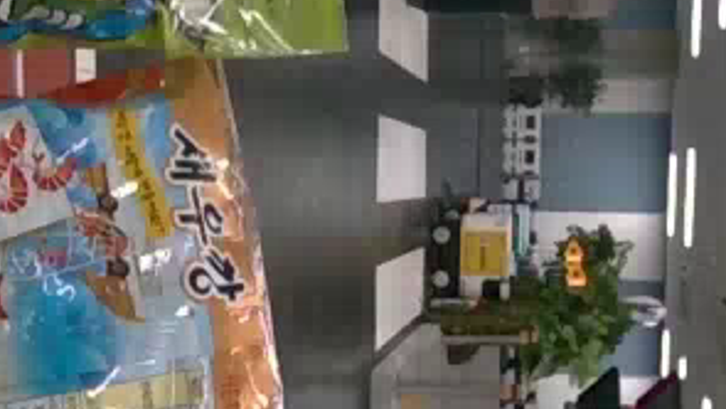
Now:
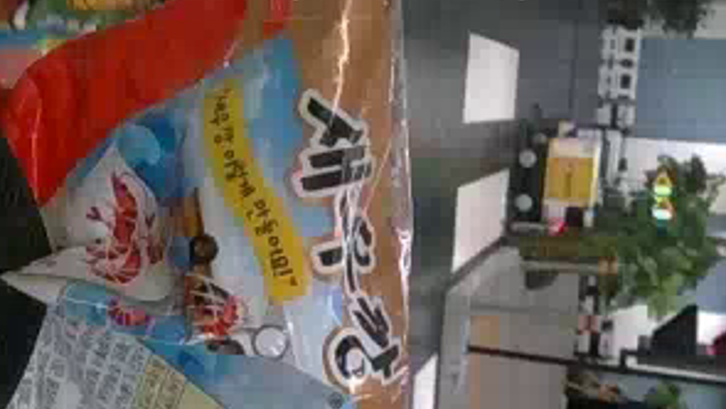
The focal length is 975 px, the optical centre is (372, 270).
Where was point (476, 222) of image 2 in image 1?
[395, 301]
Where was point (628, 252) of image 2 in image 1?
[546, 321]
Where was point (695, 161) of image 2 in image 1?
[602, 229]
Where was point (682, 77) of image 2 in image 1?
[583, 151]
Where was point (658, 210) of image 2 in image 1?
[571, 279]
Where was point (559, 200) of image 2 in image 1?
[475, 275]
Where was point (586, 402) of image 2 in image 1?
out of view
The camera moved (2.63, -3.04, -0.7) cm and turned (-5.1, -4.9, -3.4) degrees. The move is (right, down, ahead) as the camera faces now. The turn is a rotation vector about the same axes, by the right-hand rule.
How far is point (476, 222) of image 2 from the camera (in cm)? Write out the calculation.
Same point in image 1: (395, 301)
Lens distortion: small
Corrected for the turn = (395, 301) rotated by (5.1, 4.9, 3.4) degrees = (480, 218)
Parallax in x = 480 − 476 = 4 px, too small to triangulate
Depth ≈ 642.7 cm
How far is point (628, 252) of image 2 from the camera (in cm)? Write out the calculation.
Same point in image 1: (546, 321)
Lens distortion: small
Corrected for the turn = (546, 321) rotated by (5.1, 4.9, 3.4) degrees = (633, 247)
Parallax in x = 633 − 628 = 5 px, too small to triangulate
Depth ≈ 770.5 cm
